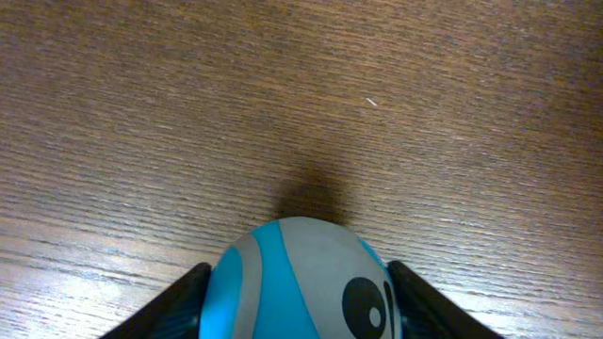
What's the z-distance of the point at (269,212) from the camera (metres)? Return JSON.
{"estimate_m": 0.120}
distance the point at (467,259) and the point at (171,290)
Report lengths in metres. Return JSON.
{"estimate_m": 0.107}
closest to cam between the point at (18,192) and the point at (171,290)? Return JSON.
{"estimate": "point at (171,290)"}
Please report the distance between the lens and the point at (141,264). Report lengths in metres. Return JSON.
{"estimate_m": 0.124}
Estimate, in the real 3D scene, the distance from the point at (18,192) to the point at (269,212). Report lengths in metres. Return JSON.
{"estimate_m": 0.103}
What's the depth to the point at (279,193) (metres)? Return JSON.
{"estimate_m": 0.119}
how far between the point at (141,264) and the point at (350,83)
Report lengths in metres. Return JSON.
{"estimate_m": 0.110}
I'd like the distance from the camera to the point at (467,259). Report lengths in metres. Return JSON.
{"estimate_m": 0.119}
